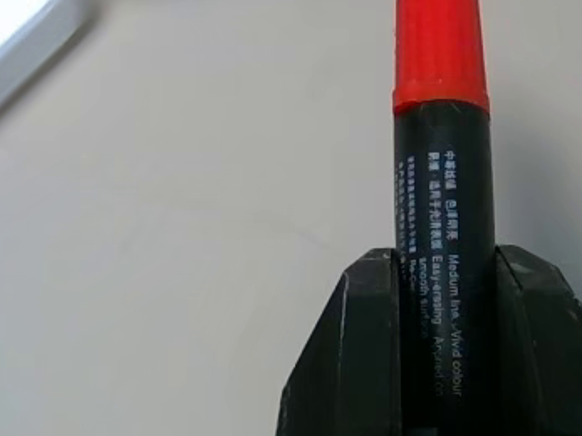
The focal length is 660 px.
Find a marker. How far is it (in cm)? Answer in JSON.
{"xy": [445, 225], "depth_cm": 10.9}
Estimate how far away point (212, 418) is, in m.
0.196
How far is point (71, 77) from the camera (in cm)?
21.2
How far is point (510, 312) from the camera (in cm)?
9.9
